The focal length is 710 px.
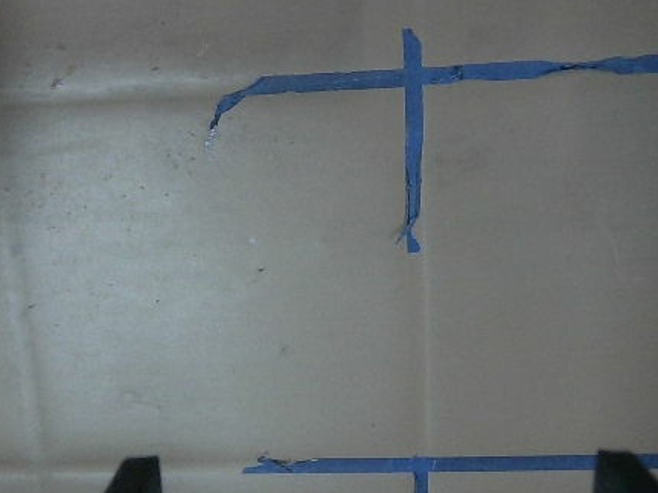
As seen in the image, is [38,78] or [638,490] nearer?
[638,490]

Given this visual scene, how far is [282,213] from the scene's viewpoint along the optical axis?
0.420m

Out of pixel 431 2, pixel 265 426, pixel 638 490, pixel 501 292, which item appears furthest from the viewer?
pixel 265 426

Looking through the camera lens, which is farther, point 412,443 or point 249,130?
point 412,443

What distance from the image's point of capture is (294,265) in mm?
427

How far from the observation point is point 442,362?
1.432 ft

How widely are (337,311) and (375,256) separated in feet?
0.136

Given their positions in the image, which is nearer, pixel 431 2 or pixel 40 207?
pixel 431 2

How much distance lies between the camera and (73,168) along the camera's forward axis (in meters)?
0.420

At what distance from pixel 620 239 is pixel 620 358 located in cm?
7.3

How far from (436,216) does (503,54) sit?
99 millimetres

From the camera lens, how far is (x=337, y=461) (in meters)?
0.456

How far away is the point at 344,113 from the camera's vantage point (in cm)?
40.3

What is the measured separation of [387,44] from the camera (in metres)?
0.393

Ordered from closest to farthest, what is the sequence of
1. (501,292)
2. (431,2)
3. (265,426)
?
(431,2)
(501,292)
(265,426)

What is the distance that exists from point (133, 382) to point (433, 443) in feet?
0.632

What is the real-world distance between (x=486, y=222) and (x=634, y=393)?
5.50 inches

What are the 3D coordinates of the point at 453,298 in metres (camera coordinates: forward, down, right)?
(0.426, 0.031, 0.074)

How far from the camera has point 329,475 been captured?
0.459m

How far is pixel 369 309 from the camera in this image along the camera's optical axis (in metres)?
0.431

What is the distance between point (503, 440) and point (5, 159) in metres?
0.349

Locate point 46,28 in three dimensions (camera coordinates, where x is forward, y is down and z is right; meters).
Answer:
(0.401, -0.126, -0.163)

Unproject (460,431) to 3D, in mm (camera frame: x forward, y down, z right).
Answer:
(447, 115, 82)
